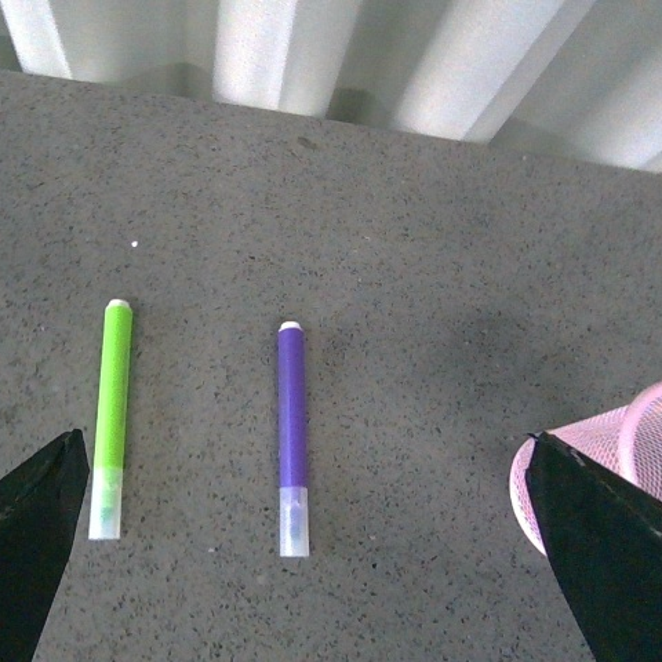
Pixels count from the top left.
Q1. Distance the end effector must still advance to come level with the purple pen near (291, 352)? No need to be exact. Reply in plain English.
A1. Something like 201 mm.

Q2. The lime-green marker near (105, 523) right of the gripper?
A2. No.

Q3. Compute the distance along the gripper's forward axis from the finger tips to the lime-green marker. No need to be exact. Reply in plain English.
A3. I'd say 116 mm.

